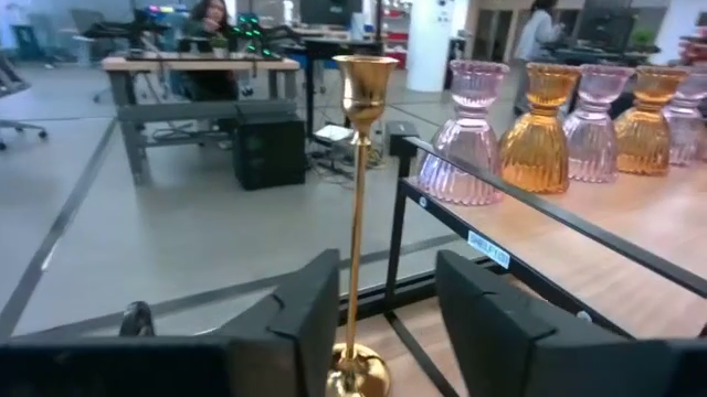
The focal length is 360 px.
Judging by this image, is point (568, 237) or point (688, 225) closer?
point (568, 237)

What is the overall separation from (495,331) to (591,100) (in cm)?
30.7

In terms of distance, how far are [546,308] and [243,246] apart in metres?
1.775

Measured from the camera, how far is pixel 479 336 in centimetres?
7.7

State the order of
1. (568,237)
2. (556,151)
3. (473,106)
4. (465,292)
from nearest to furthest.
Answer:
(465,292) < (568,237) < (473,106) < (556,151)

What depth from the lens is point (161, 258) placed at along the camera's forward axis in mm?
1651

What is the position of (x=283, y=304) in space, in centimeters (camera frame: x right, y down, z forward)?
(-1.4, 2.0, 7.0)

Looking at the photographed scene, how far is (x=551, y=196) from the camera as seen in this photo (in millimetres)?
282

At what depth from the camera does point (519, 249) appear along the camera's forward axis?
0.199 m

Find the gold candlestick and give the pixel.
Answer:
(356, 221)

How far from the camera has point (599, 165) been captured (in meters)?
0.304

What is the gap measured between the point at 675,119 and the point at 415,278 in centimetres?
30.8

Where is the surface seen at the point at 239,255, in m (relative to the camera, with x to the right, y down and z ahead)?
(-0.549, 0.249, 1.671)

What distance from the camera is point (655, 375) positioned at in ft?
0.122

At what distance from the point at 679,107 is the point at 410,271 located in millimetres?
319

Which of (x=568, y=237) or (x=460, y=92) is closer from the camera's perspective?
(x=568, y=237)

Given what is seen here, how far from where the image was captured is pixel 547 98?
26.6 cm

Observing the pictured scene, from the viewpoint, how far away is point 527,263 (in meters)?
0.189
